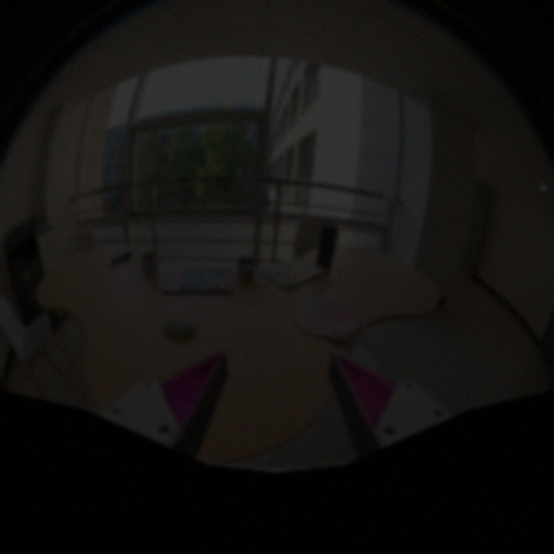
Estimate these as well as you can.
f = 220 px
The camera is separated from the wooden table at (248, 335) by 0.588 m.
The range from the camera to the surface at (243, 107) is 1.626 m.
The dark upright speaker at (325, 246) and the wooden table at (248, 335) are 0.643 m apart.
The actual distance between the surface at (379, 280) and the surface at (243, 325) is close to 0.714 m.
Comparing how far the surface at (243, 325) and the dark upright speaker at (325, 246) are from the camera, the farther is the dark upright speaker at (325, 246).
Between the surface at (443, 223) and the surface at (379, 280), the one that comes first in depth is the surface at (379, 280).
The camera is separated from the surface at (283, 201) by 2.082 m.
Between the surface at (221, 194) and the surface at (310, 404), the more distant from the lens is the surface at (221, 194).
